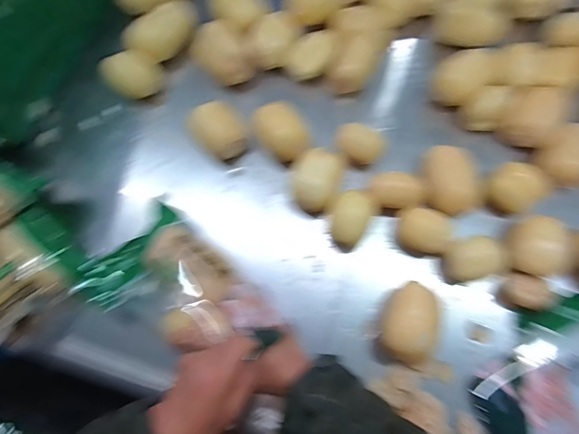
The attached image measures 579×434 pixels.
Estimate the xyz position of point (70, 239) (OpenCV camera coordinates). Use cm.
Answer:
(-34.5, 3.8, 53.5)

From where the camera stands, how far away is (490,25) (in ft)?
1.956

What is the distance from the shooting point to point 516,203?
1.652ft

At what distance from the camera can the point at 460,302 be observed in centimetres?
50.9

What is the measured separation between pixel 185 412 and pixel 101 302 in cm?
24.5

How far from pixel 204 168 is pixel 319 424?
43.1 centimetres

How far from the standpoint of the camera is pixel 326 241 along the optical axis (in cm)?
53.5

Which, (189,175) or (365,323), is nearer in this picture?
(365,323)

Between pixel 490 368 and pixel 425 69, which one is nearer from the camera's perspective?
pixel 490 368

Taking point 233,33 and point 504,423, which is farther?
point 233,33

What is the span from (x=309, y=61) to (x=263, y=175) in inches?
8.89

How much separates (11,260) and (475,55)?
0.787 metres

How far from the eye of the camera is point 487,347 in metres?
0.474

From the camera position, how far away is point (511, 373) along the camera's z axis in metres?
0.449

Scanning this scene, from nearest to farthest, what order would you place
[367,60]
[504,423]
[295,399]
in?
[295,399] → [504,423] → [367,60]

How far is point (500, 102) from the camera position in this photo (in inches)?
21.52

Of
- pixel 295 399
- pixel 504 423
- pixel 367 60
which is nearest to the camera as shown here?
pixel 295 399

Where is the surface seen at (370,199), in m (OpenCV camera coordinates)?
(0.124, -0.025, 0.501)

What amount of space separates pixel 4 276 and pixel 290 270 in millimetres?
393

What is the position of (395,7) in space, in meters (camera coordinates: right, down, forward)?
(0.198, -0.388, 0.623)

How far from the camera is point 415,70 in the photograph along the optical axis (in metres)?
0.600

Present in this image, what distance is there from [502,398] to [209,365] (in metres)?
0.401

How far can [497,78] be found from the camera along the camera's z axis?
0.550m
